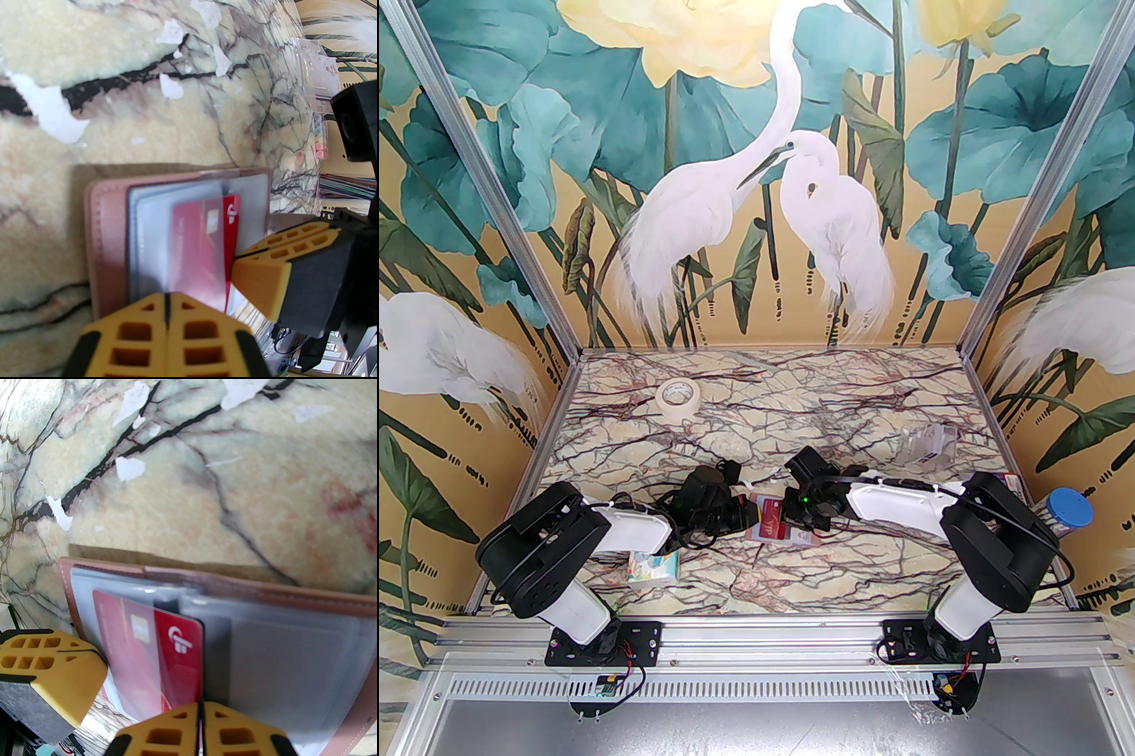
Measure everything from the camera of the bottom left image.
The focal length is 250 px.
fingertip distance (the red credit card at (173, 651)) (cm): 2.2
